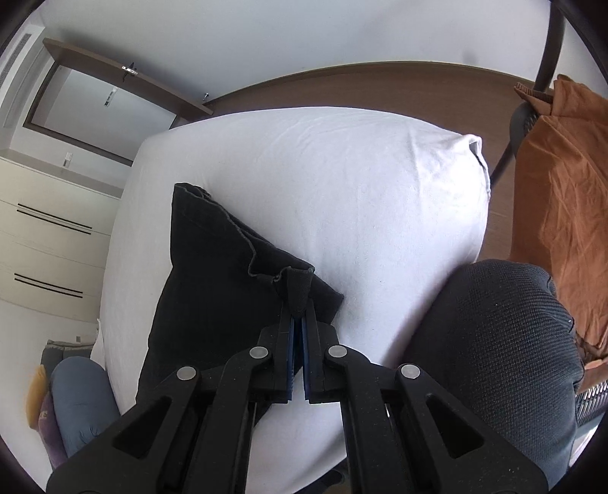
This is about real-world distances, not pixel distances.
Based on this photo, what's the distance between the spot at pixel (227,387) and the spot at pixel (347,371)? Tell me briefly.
Around 39 millimeters, point to point.
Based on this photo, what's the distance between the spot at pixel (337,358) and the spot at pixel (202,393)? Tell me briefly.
Around 48 millimeters, point to point.
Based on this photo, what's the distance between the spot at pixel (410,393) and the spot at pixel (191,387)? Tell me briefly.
Around 68 millimeters, point to point.
